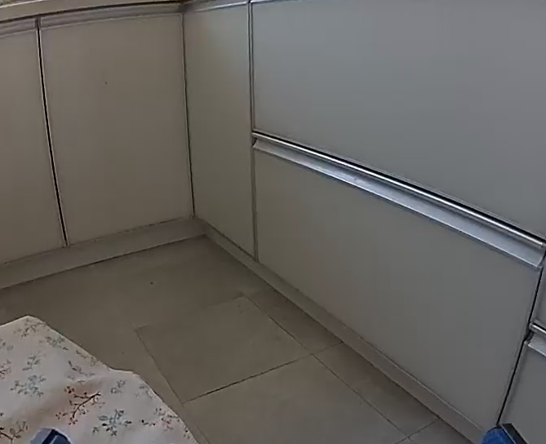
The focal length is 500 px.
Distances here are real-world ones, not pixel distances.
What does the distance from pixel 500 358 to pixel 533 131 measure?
0.313 meters

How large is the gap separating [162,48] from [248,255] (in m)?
0.622

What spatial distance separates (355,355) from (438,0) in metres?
0.708

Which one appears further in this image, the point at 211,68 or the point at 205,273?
the point at 205,273

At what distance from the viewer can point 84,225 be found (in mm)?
1371

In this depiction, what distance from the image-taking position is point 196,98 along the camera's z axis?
1348 millimetres

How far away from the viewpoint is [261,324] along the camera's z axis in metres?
1.128

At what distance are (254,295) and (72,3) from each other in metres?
0.903

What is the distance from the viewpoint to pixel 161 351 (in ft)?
3.403

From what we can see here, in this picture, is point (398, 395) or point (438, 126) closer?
point (438, 126)

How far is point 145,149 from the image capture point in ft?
4.574

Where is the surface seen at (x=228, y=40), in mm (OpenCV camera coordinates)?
(-104, -429, 1126)

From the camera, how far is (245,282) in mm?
1319

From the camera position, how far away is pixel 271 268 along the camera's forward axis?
1191 millimetres

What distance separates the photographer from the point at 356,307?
0.922 metres

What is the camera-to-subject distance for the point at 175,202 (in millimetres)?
1501

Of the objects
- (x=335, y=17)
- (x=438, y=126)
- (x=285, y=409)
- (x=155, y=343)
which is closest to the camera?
(x=438, y=126)

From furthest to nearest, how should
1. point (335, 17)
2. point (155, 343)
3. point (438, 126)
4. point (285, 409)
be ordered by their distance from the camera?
1. point (155, 343)
2. point (285, 409)
3. point (335, 17)
4. point (438, 126)

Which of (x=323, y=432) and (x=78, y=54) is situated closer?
(x=323, y=432)

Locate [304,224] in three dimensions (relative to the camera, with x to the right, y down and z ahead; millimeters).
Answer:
(64, 4, 1015)

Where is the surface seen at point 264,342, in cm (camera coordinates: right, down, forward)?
(-1.8, 25.9, 106.5)

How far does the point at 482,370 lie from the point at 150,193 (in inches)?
42.17

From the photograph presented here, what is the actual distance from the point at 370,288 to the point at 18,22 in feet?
3.463
